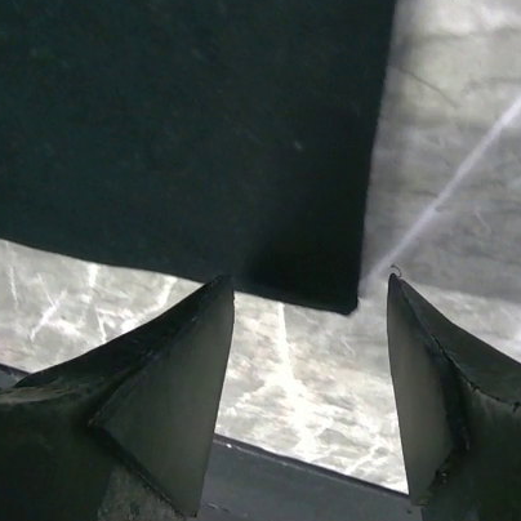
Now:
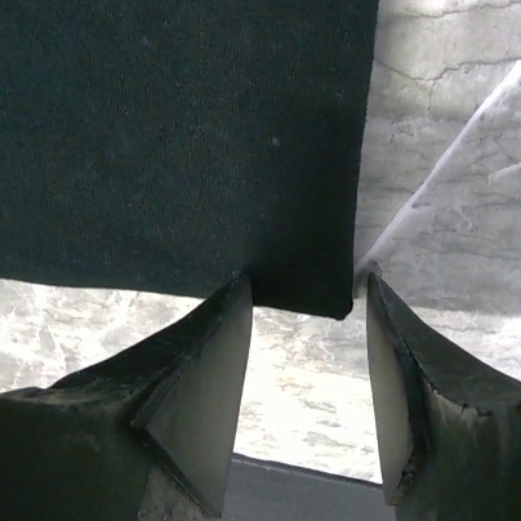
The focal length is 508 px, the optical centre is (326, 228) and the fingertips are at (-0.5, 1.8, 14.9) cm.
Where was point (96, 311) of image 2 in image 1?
[140, 293]
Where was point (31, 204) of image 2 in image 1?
[84, 187]
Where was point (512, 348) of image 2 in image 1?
out of view
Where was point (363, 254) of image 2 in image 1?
[388, 253]
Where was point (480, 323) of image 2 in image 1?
[495, 327]
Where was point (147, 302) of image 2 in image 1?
[187, 288]
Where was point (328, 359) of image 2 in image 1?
[349, 354]
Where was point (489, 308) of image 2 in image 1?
[504, 313]
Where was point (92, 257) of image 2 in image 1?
[130, 239]
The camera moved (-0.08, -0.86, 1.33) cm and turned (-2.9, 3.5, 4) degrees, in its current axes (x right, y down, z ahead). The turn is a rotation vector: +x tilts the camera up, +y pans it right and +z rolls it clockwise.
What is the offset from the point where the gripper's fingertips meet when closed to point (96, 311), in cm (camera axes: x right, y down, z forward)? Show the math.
Match in image 1: (140, 293)
Lens distortion: small
Without the rotation = (140, 293) rotated by (2.9, -3.5, -4) degrees = (109, 282)
Shift in y = 282 - 311 = -29 px
Pixels from centre = 282 - 228 = 54 px
Depth = (focal length * move down - pixels from centre * move ahead) / shift = (508 * (-0.86) - 54 * 1.33) / (-29) = (-436.88 - 71.82) / (-29) = -508.7 / (-29) = 17.5 cm
Right of the camera = (x - centre x) * depth / focal length = (96 - 326) * 17.5 / 508 = -7.9 cm
Down from the camera = (y - centre y) * depth / focal length = (311 - 228) * 17.5 / 508 = 2.9 cm
From the fingertips = (right, down, depth) - fingertips = (-7.9, 2.9, 17.5) - (-0.5, 1.8, 14.9) = (-7.4, 1.1, 2.6) cm
Between the fingers? no
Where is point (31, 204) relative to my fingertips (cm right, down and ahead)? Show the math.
Match in image 1: (84, 187)
Lens distortion: small
Without the rotation = (84, 187) rotated by (2.9, -3.5, -4) degrees = (40, 178)
Shift in y = 178 - 204 = -26 px
Pixels from centre = 178 - 228 = -50 px
Depth = (focal length * move down - pixels from centre * move ahead) / shift = (508 * (-0.86) - (-50) * 1.33) / (-26) = (-436.88 - (-66.5)) / (-26) = -370.38 / (-26) = 14.2 cm
Right of the camera = (x - centre x) * depth / focal length = (31 - 326) * 14.2 / 508 = -8.2 cm
Down from the camera = (y - centre y) * depth / focal length = (204 - 228) * 14.2 / 508 = -0.7 cm
From the fingertips = (right, down, depth) - fingertips = (-8.2, -0.7, 14.2) - (-0.5, 1.8, 14.9) = (-7.7, -2.5, -0.7) cm
Between the fingers? no
